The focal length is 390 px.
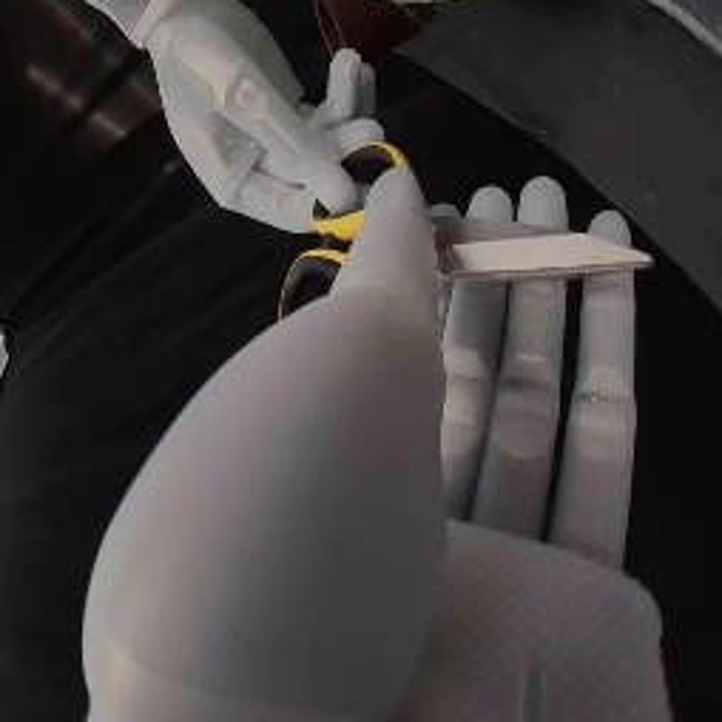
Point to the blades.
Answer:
(541, 254)

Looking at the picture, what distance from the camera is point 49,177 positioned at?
2.877ft

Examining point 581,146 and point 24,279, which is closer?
point 581,146

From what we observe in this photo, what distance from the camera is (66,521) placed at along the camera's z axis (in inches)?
26.77

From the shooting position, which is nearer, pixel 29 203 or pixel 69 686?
pixel 69 686

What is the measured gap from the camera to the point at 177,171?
1060 millimetres

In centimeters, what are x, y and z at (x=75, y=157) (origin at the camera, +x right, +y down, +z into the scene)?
(-85.8, -47.7, 89.0)

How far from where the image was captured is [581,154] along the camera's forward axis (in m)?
0.26

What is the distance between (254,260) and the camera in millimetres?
824

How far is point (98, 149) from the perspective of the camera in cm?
91.6

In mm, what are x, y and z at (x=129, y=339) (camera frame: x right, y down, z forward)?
(-579, -33, 858)

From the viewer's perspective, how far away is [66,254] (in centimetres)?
104.2

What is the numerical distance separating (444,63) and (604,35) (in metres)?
0.24

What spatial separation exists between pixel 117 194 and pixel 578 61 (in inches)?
49.89

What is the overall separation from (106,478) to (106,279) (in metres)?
0.56

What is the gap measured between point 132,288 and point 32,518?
565 millimetres

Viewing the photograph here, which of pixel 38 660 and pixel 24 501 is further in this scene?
pixel 24 501

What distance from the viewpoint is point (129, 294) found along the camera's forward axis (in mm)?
935
